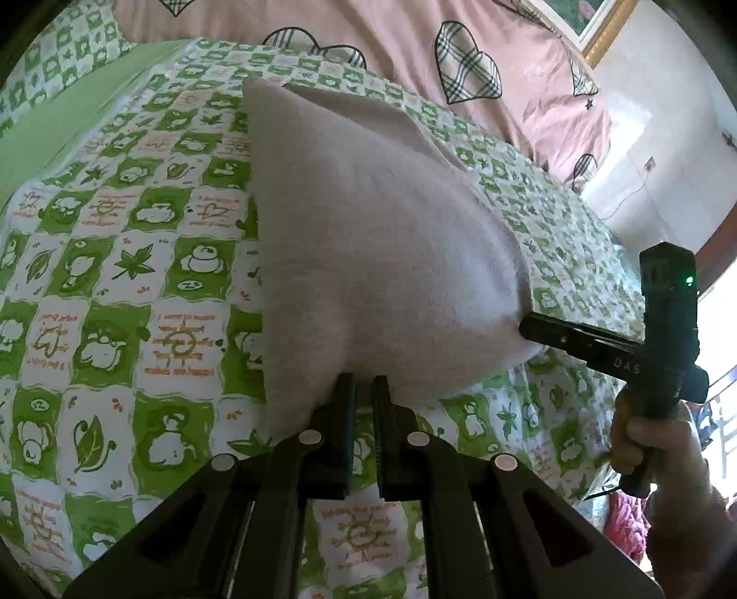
Input: What's the distance to pixel column 506, row 200 from the camera position? A rough figure will do. Write numbers in words.
Output: forty centimetres
Input: Guess how far pixel column 579, row 264 is from the lens. A rough figure will do. Write numbers in words.
Output: thirty-eight centimetres
Input: From the camera's viewpoint, is pixel column 212, row 362 closer in than pixel column 439, row 451?
Output: no
Input: What depth would a depth sensor at the camera report for pixel column 360, row 505? A rough figure will do. Write numbers in words.
Output: eleven centimetres
Input: what depth is pixel column 272, row 438 at
A rough figure will do. Write numbers in words.
Output: eleven centimetres
Input: Would you say pixel column 268, row 165 sits under 9.2 centimetres away from the camera?
Output: no
